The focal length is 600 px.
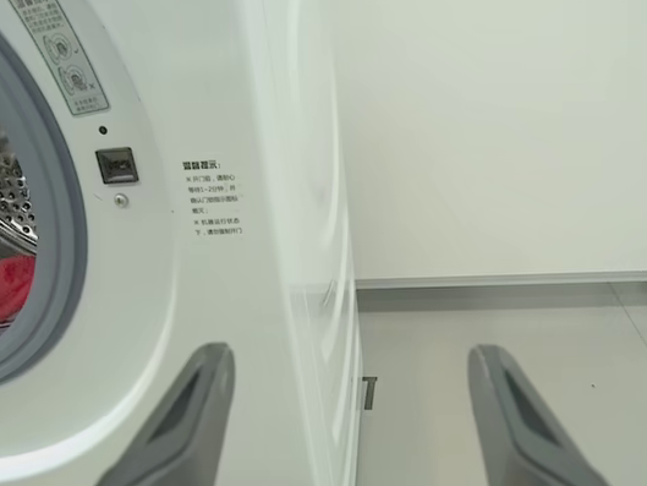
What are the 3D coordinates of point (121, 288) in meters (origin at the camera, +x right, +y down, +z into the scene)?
(-0.129, 0.029, 0.382)

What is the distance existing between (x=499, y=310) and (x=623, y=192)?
26.5 cm

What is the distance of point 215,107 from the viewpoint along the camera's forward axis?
0.32m

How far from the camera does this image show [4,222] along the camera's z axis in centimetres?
65.9

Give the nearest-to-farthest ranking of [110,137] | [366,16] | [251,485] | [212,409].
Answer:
[212,409]
[110,137]
[251,485]
[366,16]

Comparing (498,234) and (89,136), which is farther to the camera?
(498,234)

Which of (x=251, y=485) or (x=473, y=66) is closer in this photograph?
(x=251, y=485)

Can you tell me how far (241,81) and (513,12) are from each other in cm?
63.6

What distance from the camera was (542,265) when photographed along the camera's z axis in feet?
3.15

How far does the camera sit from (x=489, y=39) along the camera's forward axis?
85.6 cm

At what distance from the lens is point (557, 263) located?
95.5 cm

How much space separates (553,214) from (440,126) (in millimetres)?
219

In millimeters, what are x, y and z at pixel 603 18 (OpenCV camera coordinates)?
(364, -288, 835)

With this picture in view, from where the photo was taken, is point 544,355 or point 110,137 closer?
point 110,137

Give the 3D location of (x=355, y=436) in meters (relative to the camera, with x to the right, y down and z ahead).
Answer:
(0.037, 0.233, 0.699)

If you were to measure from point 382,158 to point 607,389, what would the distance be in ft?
1.51

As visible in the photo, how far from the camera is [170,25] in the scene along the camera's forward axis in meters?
0.31

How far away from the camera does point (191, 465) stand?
8.1cm

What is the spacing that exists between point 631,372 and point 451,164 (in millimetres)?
397

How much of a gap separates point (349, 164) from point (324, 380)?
0.53 meters

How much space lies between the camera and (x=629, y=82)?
2.805 feet

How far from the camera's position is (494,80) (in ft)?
2.86

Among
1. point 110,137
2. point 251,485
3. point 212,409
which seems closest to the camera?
point 212,409
